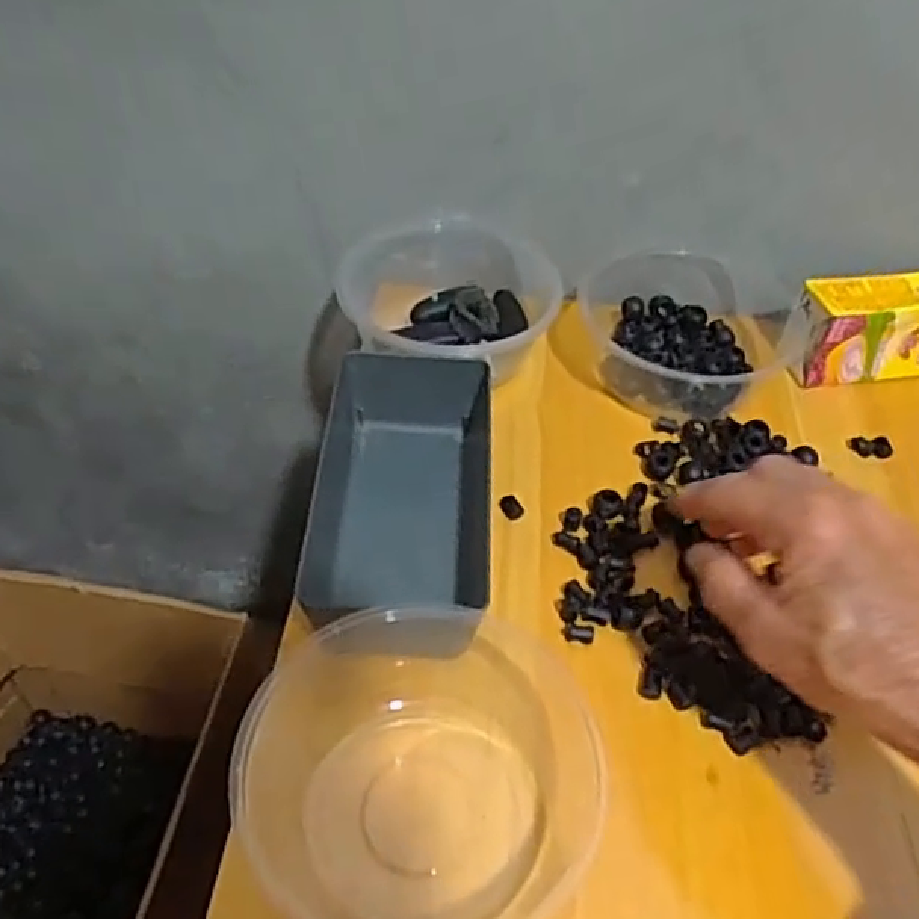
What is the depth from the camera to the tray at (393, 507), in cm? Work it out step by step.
Opposite edges: (387, 355), (387, 606)
Physical span parallel to the image plane ≈ 14.1 cm
Span in pixels = 606 − 355 = 251 px
Focal length ≈ 860 px
Depth = focal length × physical span / span in pixels = 860 × 14.1 / 251 = 48.3 cm
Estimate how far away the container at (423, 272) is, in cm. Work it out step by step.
Opposite edges: (339, 263), (554, 319)
Physical span parallel to the image plane ≈ 15.3 cm
Span in pixels = √((554 − 339)² + (319 − 263)²) = 222 px
Depth = focal length × physical span / span in pixels = 860 × 15.3 / 222 = 59.3 cm
